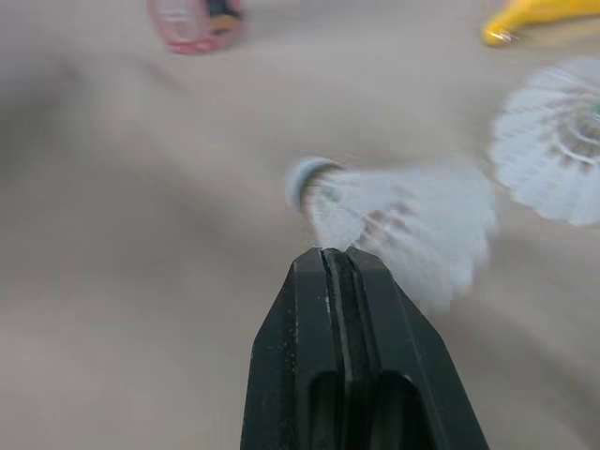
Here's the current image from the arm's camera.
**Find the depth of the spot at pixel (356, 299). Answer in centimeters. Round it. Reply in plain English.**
In camera coordinates, the spot at pixel (356, 299) has a depth of 7 centimeters.

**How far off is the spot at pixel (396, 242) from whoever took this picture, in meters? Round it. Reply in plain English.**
Measured from the camera, the spot at pixel (396, 242) is 0.11 meters away.

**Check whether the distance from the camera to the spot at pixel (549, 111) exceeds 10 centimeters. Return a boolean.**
true

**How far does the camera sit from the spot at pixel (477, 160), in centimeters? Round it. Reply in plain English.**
The spot at pixel (477, 160) sits 17 centimeters from the camera.

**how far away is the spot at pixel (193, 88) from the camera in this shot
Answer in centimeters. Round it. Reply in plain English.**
Measured from the camera, the spot at pixel (193, 88) is 23 centimeters away.

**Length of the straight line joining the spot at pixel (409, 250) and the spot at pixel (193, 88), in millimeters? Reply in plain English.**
The straight-line distance between the spot at pixel (409, 250) and the spot at pixel (193, 88) is 184 millimeters.

